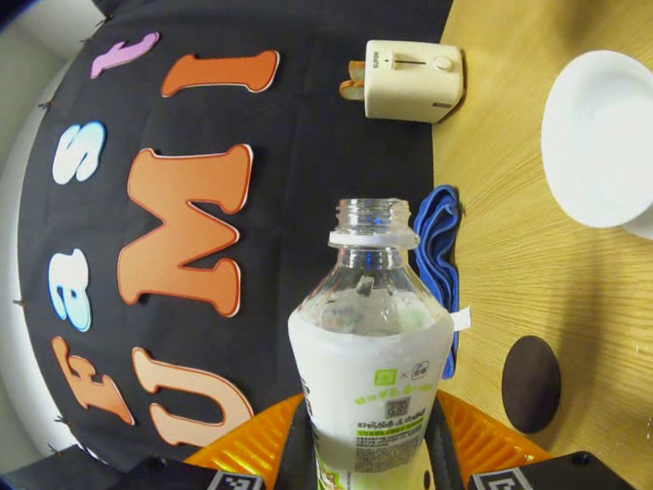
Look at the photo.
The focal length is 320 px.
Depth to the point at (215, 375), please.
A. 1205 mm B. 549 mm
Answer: B
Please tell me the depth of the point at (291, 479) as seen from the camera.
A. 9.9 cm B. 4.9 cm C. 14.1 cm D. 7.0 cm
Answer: D
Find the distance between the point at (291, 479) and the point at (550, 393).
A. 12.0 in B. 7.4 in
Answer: B
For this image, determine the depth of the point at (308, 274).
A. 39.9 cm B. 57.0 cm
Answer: B
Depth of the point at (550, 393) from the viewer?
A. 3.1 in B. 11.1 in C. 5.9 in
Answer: C
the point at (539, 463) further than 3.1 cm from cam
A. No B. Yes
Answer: B
